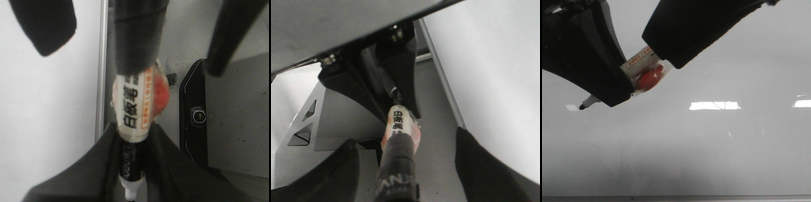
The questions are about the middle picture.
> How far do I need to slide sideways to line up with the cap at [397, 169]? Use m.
0.006 m to the left.
